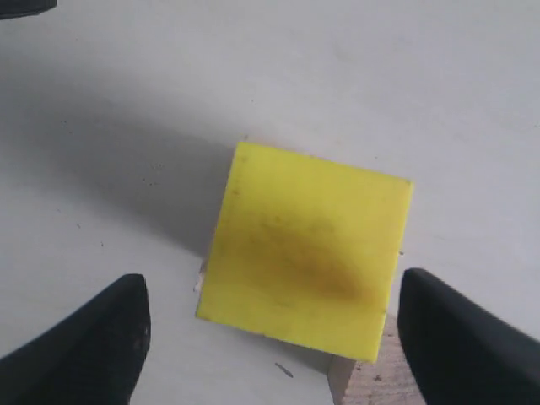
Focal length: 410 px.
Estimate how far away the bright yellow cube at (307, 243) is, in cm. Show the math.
Real size ~ 6.0 cm
Opposite edges: (284, 340), (327, 160)
Apparent size = sqrt((327 - 284)**2 + (340 - 160)**2) = 185 px
Depth = focal length * real size / apparent size = 410 * 6.0 / 185 = 13.3 cm
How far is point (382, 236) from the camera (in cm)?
13.5
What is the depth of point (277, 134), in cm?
27.9
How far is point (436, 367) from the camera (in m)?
0.10
